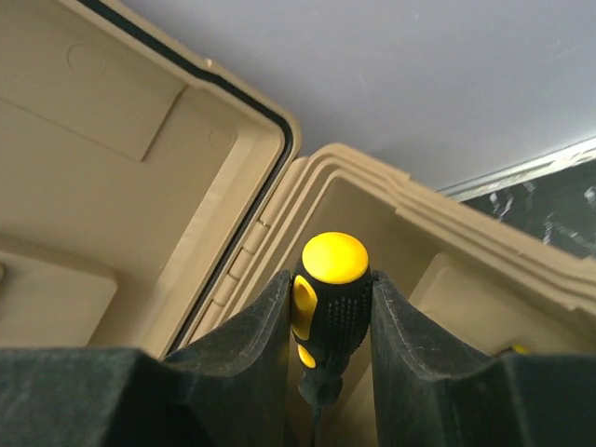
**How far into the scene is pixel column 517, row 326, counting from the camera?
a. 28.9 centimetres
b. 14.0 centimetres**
a

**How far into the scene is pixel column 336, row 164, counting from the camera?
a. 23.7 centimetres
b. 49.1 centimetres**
a

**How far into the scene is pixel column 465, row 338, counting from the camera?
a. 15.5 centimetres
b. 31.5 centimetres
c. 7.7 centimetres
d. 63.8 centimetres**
b

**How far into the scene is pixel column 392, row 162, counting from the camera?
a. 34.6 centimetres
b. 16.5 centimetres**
a

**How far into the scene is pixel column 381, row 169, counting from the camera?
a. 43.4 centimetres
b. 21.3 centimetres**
b

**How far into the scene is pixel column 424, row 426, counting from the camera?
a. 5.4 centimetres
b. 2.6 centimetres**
a

